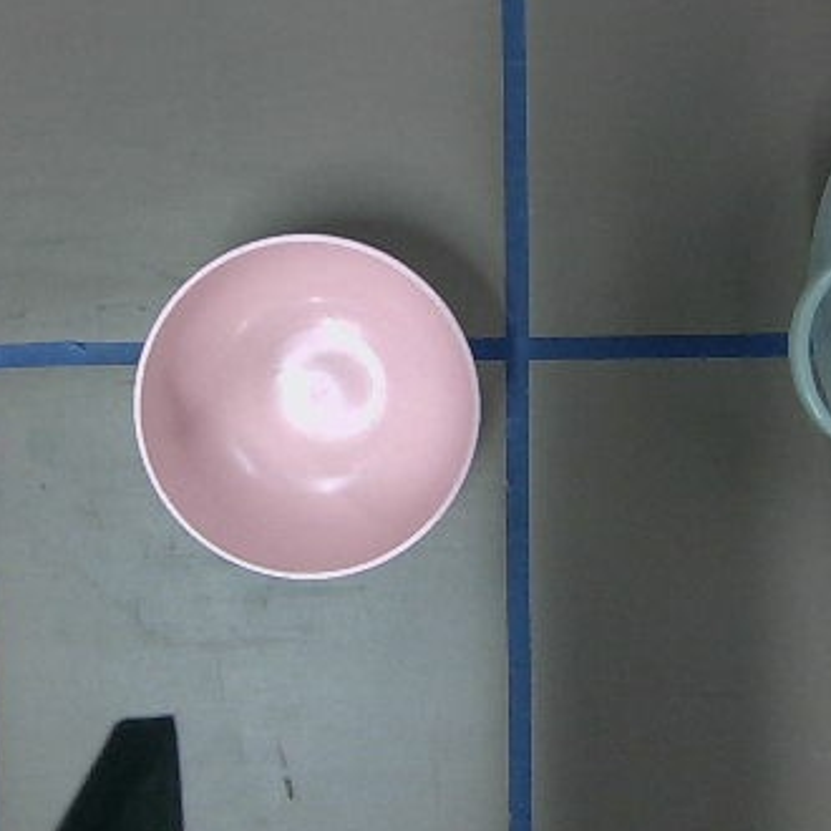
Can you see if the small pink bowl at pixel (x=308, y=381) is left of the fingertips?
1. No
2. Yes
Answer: 2
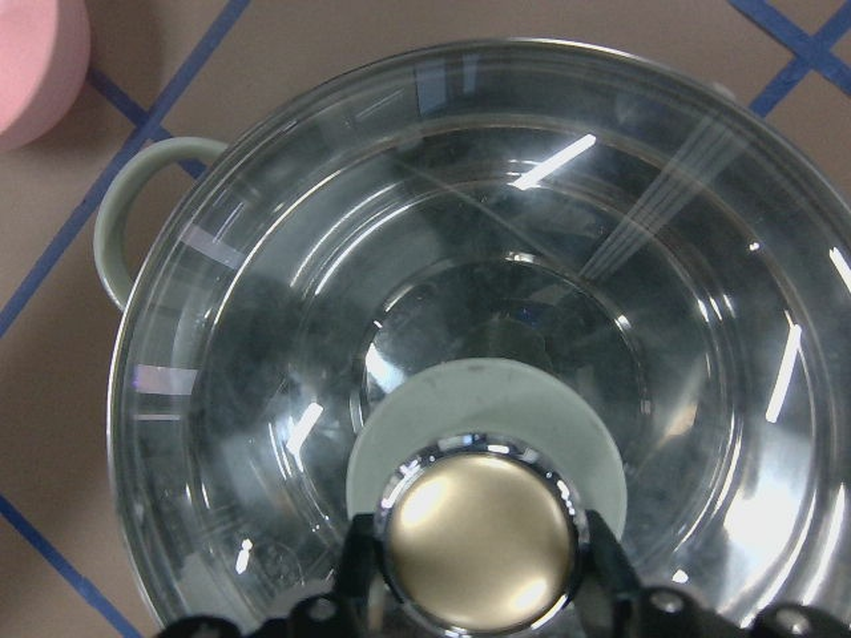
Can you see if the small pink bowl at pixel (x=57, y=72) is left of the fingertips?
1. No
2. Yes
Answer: 2
